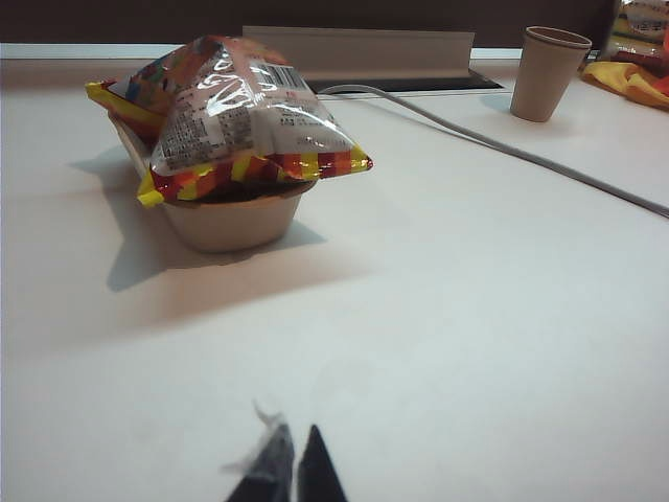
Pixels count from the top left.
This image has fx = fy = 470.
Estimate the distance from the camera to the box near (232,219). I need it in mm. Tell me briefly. 296 mm from the camera.
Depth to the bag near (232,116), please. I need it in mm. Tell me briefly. Maybe 272 mm.
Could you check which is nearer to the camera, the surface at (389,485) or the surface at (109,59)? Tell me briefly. Closer: the surface at (389,485)
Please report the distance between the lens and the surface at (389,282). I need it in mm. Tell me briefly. I'd say 323 mm.
